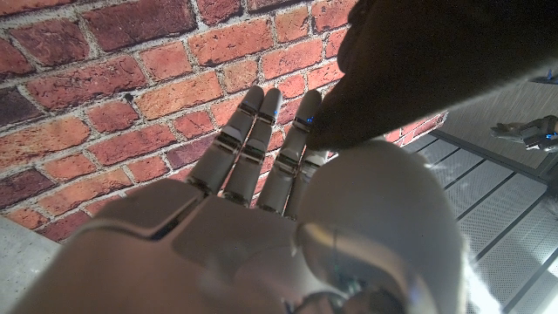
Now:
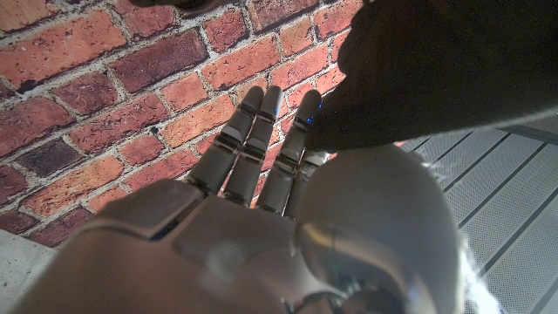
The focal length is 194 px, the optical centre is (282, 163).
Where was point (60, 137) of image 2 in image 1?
[15, 86]
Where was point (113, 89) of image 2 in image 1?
[85, 43]
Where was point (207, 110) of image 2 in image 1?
[189, 85]
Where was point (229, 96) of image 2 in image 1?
[216, 74]
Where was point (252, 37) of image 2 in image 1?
[246, 15]
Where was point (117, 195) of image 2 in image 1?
[79, 163]
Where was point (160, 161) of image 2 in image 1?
[133, 133]
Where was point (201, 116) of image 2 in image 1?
[183, 90]
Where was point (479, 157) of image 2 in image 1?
[456, 178]
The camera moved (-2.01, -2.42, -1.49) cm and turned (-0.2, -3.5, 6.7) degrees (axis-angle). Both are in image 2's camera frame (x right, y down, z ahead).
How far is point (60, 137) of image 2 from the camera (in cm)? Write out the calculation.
Same point in image 1: (15, 86)
Lens distortion: small, but non-square pixels can throw off triangulation
Estimated depth ≈ 39.5 cm
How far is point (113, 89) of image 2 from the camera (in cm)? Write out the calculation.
Same point in image 1: (85, 43)
Lens distortion: small, but non-square pixels can throw off triangulation
Estimated depth ≈ 39.5 cm
